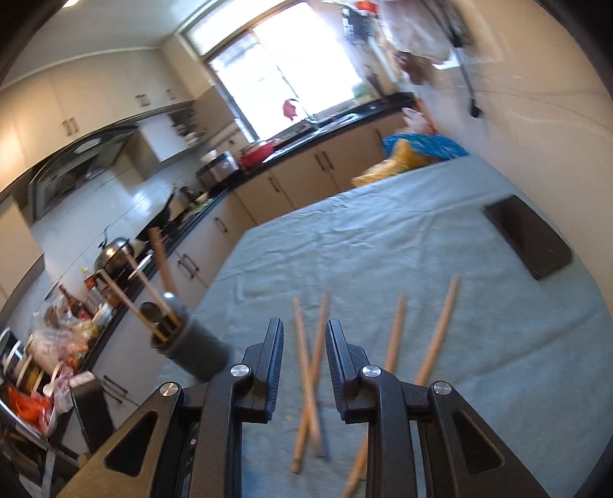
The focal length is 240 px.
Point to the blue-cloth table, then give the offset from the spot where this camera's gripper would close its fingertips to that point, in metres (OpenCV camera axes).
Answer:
[383, 249], offset (0.124, -0.060, 0.218)

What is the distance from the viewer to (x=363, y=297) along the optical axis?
0.979 feet

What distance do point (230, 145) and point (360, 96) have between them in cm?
126.5

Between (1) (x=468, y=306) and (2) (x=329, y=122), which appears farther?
(2) (x=329, y=122)

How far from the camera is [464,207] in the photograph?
12.35 inches

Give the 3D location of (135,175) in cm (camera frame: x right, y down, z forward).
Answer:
(-134.6, -72.0, 145.1)

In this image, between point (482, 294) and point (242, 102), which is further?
point (242, 102)

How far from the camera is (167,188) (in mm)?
1735

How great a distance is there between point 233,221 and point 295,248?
126.4 cm

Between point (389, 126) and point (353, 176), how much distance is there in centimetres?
41.6

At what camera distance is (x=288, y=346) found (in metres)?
0.296

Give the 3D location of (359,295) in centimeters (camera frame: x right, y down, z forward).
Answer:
(7.6, 4.1, 30.4)

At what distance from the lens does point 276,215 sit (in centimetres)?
177.5

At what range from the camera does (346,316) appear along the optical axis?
0.289 metres

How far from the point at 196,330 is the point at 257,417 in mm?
263

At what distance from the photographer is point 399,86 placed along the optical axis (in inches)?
46.18

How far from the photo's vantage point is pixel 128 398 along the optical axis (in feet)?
2.224

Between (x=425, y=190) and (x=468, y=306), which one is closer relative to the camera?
(x=468, y=306)
